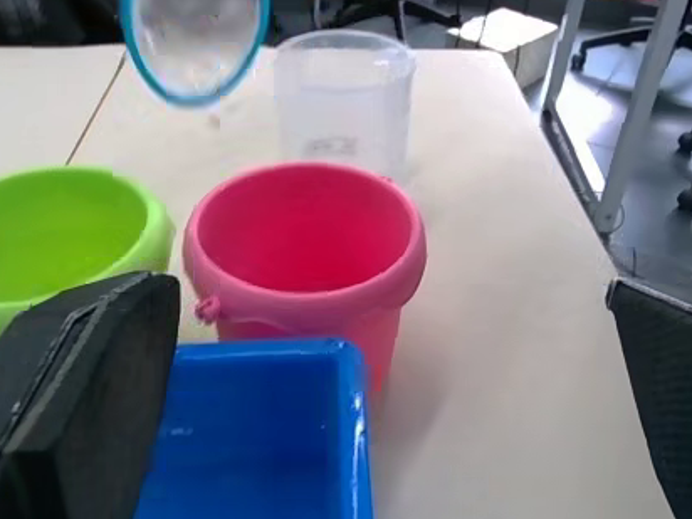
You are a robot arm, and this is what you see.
farthest of the surface at (403,429) and the surface at (73,378)	The surface at (403,429)
depth reading for the surface at (592,274)	0.427 m
depth at the surface at (150,239)	0.295 m
the surface at (361,509) depth value	0.204 m
the surface at (457,501) distance from lens	0.299 m
